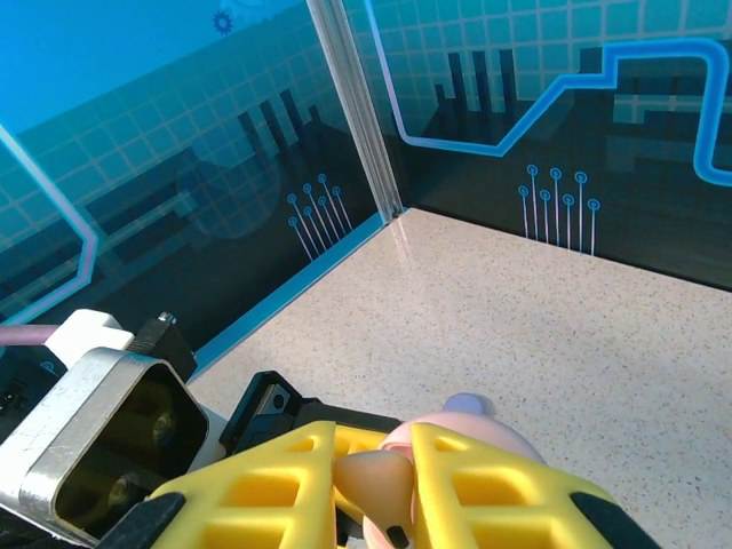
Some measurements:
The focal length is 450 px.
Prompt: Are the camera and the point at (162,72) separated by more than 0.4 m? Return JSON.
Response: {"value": true}

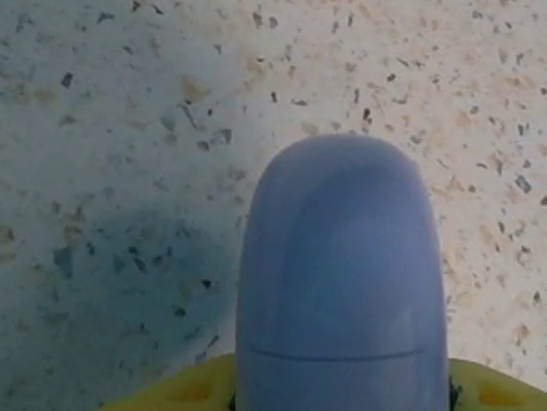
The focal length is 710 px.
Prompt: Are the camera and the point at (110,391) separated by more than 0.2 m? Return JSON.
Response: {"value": false}

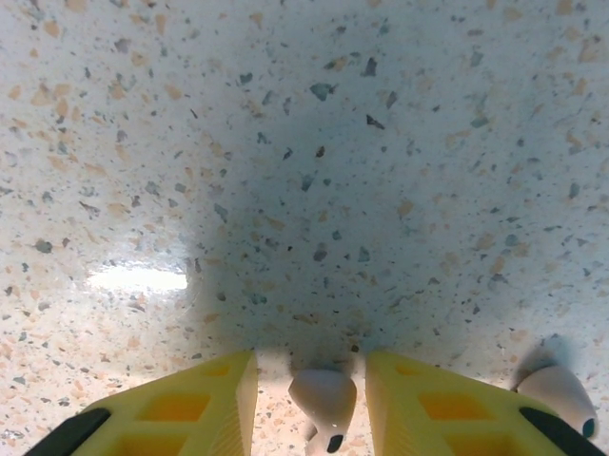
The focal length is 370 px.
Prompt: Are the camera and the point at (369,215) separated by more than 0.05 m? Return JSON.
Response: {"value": true}

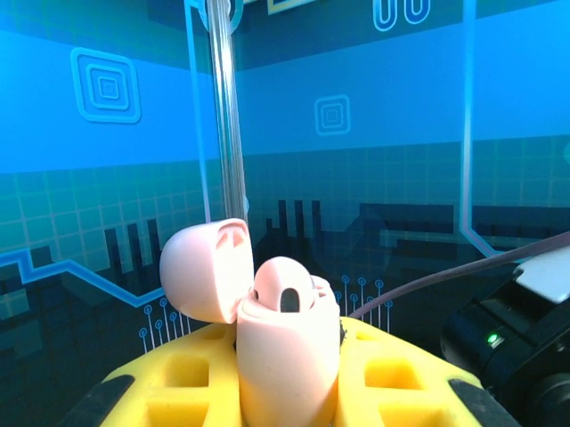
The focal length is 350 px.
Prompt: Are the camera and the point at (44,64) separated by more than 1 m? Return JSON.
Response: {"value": false}

